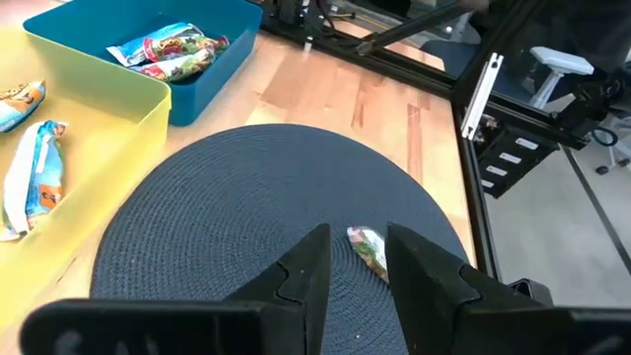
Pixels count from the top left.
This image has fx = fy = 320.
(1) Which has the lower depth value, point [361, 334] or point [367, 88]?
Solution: Point [361, 334] sits closer.
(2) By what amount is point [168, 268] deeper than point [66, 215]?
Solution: Roughly 1.7 inches.
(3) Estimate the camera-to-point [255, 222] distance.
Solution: I'd estimate 13.2 inches.
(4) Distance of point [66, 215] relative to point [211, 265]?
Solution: Close to 4.7 inches.
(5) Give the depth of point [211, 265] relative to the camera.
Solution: Depth: 11.5 inches.
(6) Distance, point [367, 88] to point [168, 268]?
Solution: Roughly 17.4 inches.
